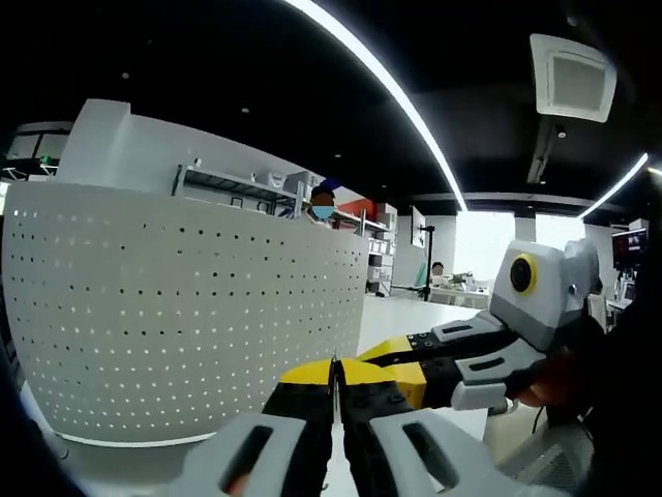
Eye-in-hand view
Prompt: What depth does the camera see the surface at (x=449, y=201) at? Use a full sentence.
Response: From the look of it, the surface at (x=449, y=201) is 5.086 m from the camera.

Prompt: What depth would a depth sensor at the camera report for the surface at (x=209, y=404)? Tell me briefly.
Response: The camera depth at the surface at (x=209, y=404) is 0.238 m.

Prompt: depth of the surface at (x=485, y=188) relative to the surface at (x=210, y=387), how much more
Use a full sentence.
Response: How much farther the surface at (x=485, y=188) is than the surface at (x=210, y=387) from the camera: 3.791 m.

